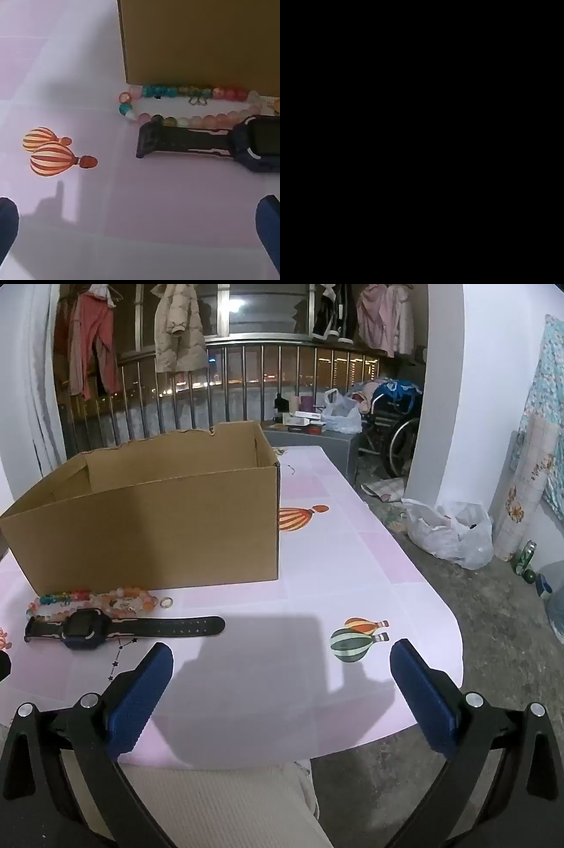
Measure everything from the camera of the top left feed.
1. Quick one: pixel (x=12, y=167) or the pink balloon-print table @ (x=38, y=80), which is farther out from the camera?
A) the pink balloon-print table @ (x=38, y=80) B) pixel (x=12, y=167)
A
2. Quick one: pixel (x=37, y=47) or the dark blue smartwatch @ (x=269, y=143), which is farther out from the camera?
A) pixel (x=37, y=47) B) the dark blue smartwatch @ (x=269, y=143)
A
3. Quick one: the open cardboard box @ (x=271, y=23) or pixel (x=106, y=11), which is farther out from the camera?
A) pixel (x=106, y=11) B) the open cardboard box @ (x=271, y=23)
A
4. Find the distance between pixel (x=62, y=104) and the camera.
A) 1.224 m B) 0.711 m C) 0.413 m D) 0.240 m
D
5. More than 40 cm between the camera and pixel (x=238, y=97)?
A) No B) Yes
A
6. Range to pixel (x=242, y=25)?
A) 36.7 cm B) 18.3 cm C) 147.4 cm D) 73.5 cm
B
